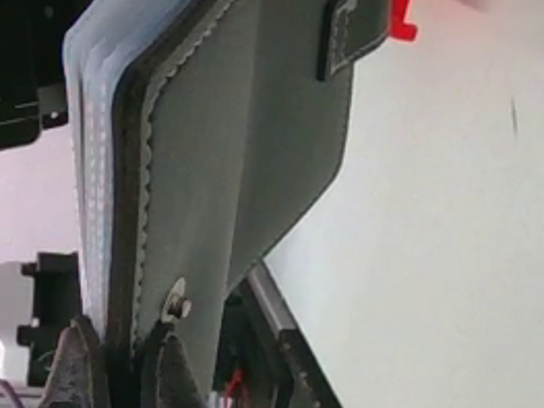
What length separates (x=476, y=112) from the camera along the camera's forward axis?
1.123 ft

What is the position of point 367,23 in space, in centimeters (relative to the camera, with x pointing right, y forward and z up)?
(1.7, 17.8, 3.4)

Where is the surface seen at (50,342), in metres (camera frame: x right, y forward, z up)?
(-0.135, 0.527, -0.084)

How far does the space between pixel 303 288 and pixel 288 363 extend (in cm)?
4.3

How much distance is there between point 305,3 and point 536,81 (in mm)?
166

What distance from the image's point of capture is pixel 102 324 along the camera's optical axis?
12.5 cm

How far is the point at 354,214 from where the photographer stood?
0.451 meters

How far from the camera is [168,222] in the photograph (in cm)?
13.0

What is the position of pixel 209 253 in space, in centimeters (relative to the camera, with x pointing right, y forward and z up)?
(-1.1, 15.1, -0.8)

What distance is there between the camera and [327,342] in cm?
46.9

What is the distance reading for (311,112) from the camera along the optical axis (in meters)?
0.177

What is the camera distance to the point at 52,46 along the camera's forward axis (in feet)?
0.852

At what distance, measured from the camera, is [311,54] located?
0.169 meters

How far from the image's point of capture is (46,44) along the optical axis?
259mm
